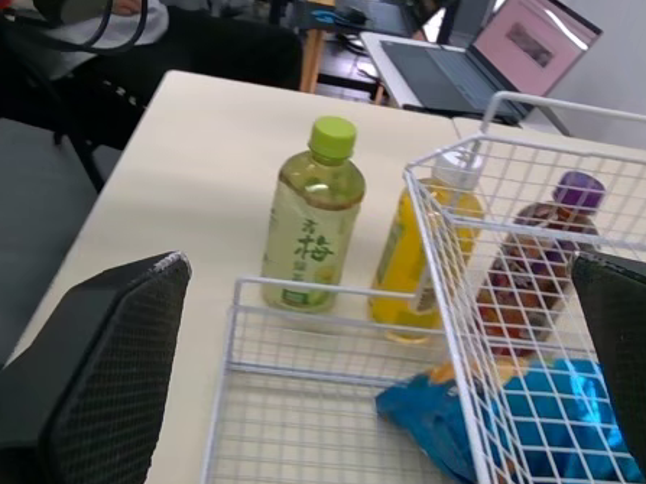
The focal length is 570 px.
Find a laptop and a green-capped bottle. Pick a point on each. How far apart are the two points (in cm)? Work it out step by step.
Laptop: pixel (535, 36), depth ≈ 116.8 cm
Green-capped bottle: pixel (320, 185), depth ≈ 36.4 cm
Gap in the image plane ≈ 54.5 cm
Depth gap = 116.8 − 36.4 = 80.4 cm
Straight-line distance = √(gap in the image plane² + depth gap²) = √(54.5² + 80.4²) = 97.1 cm
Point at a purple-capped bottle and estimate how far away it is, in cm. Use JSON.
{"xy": [542, 272], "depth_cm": 38.0}
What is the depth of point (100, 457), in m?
0.065
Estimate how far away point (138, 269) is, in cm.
8.3
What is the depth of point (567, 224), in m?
0.368
